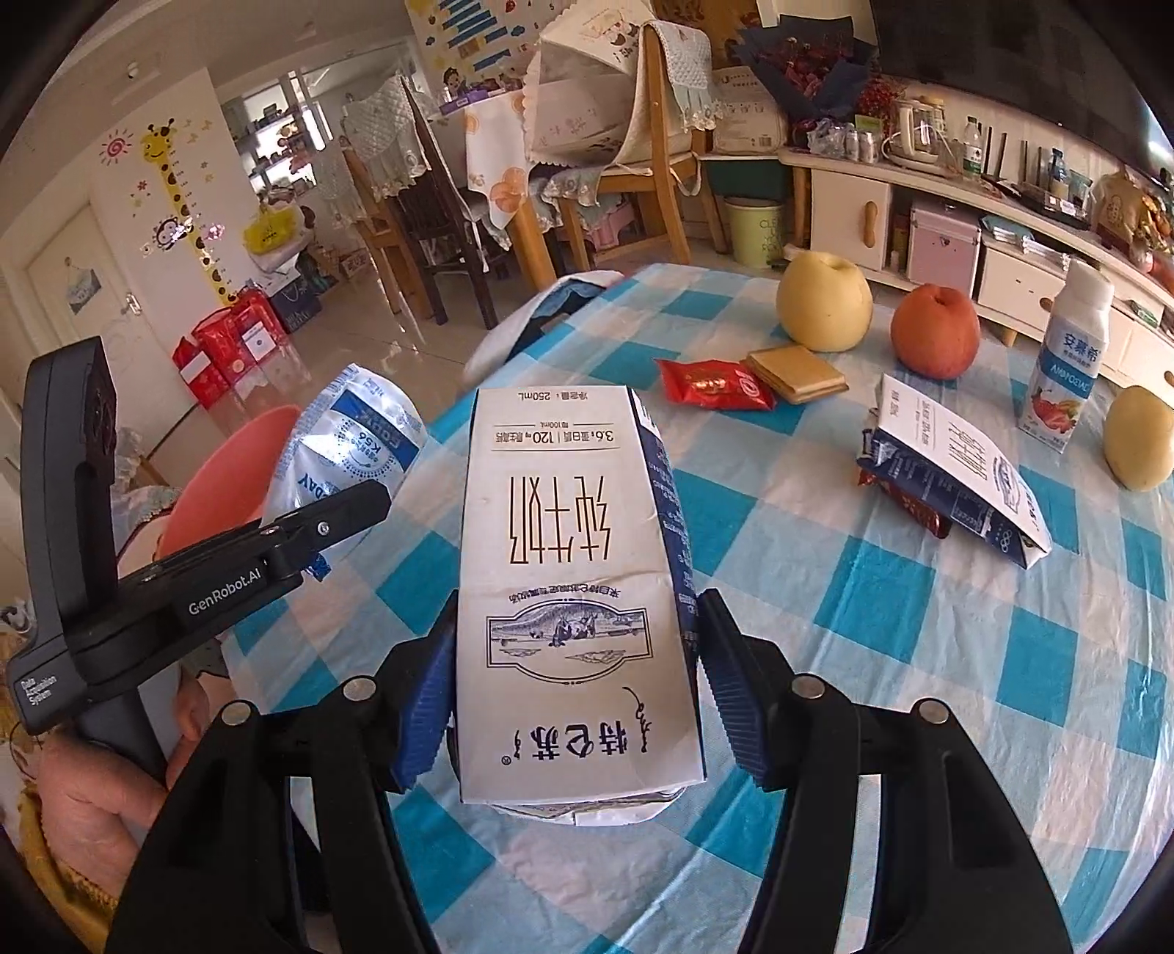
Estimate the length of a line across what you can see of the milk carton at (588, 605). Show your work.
Real size ≈ 5.8 cm
Edge pixels: (457, 610), (696, 602)
Size in the image = √((696 − 457)² + (610 − 602)²) = 239 px
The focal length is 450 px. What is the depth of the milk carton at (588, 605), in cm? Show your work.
Distance from the camera = focal length × real size / size in the image = 450 × 5.8 / 239 = 10.9 cm
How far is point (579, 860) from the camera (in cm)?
14.0
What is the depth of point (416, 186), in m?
1.134
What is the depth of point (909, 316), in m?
0.258
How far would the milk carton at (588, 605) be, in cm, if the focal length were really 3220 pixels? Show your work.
Distance from the camera = focal length × real size / size in the image = 3220 × 5.8 / 239 = 78.1 cm
